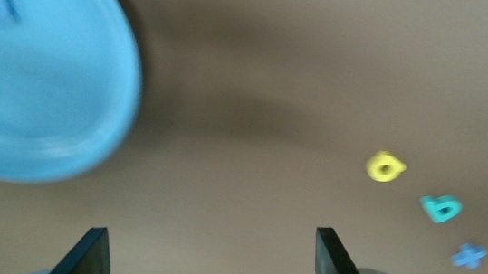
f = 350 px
For the fingertips to be even with the blue plate at [43, 76], the arm must advance 10cm.
From the hand camera's perspective, the blue plate at [43, 76] is offset from the gripper centerline by 7cm up.
